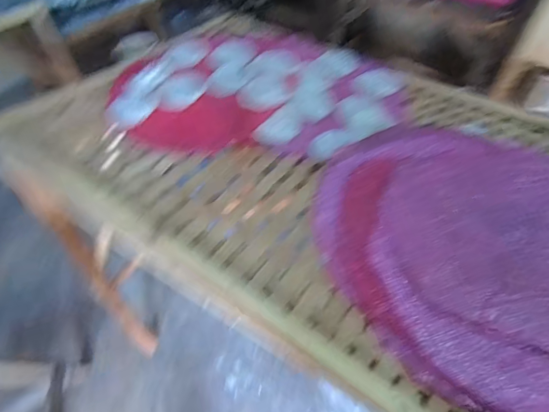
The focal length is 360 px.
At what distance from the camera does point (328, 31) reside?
1.97 metres

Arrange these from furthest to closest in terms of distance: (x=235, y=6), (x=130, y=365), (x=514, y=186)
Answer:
(x=235, y=6), (x=130, y=365), (x=514, y=186)

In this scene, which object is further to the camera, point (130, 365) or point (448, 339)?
point (130, 365)

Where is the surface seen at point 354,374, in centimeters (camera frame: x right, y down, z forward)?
(8.0, 17.0, 36.3)

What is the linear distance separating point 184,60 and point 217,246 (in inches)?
16.24

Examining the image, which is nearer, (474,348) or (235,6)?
(474,348)

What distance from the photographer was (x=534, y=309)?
39.7 centimetres

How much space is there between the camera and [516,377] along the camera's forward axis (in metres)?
0.35

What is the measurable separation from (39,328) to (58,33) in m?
1.23

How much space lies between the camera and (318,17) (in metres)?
1.93

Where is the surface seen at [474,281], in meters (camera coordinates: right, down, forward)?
(0.236, 0.088, 0.424)

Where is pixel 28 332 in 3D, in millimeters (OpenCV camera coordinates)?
(-876, 449, 1281)

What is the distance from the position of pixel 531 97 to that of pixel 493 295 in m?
1.58

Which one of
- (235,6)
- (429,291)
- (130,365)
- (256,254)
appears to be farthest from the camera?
(235,6)

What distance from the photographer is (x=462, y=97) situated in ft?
2.26

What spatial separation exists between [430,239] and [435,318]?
0.10 m

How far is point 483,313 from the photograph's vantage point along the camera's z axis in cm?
39.9

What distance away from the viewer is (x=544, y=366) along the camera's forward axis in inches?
14.09

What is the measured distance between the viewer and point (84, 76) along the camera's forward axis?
1.77 meters

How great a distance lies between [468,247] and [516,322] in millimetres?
99

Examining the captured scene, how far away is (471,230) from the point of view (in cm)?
47.1

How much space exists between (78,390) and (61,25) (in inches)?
67.74
